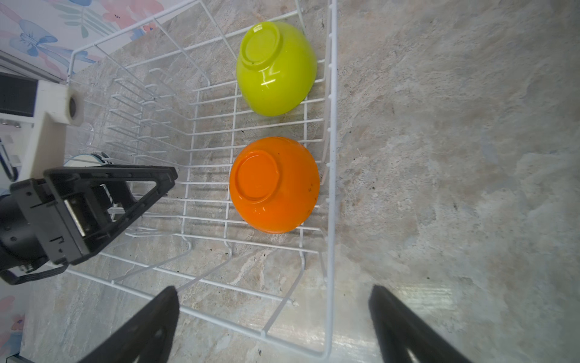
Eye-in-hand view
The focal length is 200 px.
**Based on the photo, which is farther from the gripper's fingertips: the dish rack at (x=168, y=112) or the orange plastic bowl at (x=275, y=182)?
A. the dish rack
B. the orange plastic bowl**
A

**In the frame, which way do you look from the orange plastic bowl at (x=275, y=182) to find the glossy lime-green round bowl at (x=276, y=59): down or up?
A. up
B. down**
A

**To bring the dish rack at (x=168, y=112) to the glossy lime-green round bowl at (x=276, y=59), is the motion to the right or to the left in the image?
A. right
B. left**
A

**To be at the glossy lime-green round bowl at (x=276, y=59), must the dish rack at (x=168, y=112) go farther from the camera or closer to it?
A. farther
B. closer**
B

